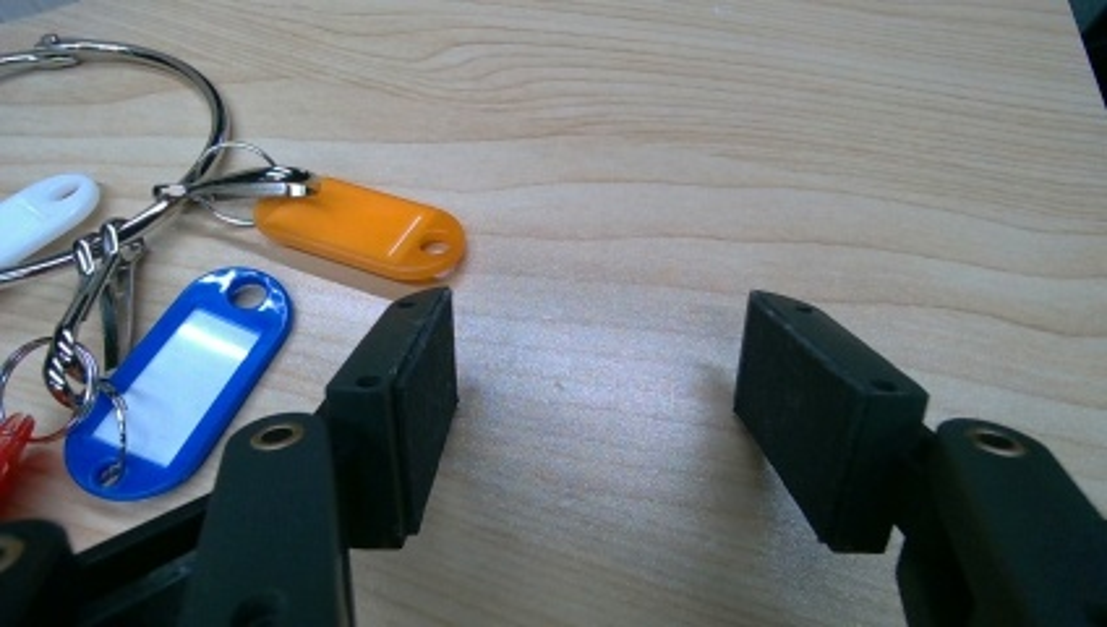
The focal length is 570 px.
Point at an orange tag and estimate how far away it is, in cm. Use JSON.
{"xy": [366, 228], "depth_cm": 12.1}
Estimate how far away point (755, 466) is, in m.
0.10
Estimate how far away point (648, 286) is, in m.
0.12
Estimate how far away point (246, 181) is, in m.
0.12
